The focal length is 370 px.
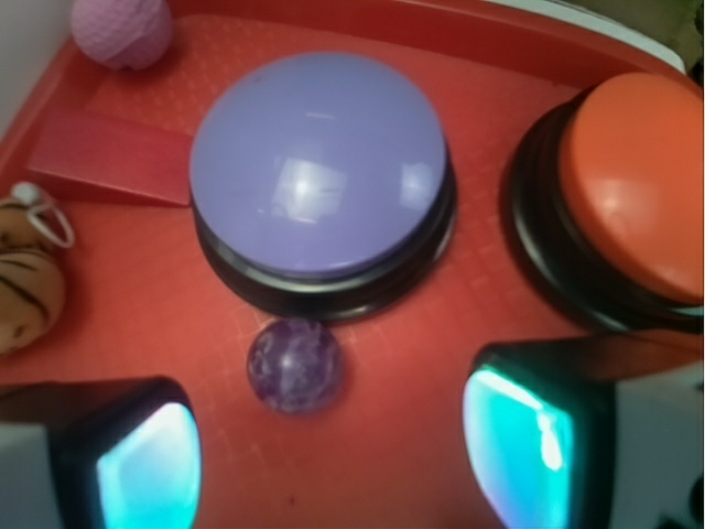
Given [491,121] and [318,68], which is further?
[491,121]

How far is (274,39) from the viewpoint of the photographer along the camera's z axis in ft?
0.512

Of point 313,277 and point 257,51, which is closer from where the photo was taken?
point 313,277

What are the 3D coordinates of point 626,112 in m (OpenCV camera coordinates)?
(0.082, -0.044, 0.095)

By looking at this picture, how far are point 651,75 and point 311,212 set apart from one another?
11.6 cm

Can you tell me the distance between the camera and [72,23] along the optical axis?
0.434 ft

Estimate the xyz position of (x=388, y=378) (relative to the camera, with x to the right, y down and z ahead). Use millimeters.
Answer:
(17, 34, 113)

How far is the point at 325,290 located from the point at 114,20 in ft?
0.440

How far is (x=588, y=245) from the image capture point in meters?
0.094

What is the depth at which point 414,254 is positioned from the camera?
10.1cm

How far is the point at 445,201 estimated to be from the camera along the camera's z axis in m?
0.101

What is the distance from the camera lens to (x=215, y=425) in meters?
0.113

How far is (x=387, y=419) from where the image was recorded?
0.360 ft

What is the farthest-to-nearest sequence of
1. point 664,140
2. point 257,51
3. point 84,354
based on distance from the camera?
point 257,51 → point 84,354 → point 664,140

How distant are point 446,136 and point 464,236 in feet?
0.133

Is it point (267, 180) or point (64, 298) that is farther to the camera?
point (64, 298)

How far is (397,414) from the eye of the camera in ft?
0.360

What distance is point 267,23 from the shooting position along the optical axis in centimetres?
16.0

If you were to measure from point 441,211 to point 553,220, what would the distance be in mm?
33

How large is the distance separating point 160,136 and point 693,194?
0.171 meters

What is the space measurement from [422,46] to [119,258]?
0.147m

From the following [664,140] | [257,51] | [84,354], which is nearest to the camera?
[664,140]

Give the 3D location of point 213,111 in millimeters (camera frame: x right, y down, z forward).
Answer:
(-36, -46, 105)
